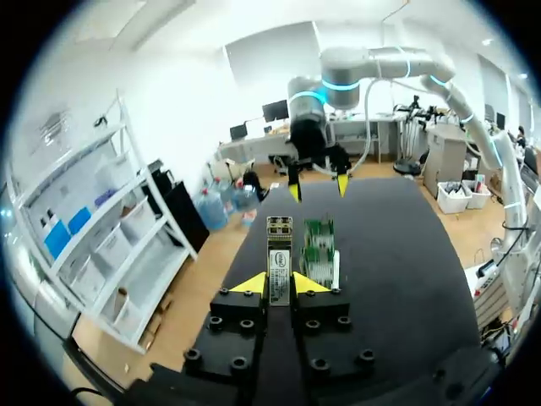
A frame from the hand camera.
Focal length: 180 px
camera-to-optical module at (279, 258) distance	10.7 centimetres
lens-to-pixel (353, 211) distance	58.7 centimetres
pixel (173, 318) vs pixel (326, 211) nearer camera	pixel (326, 211)
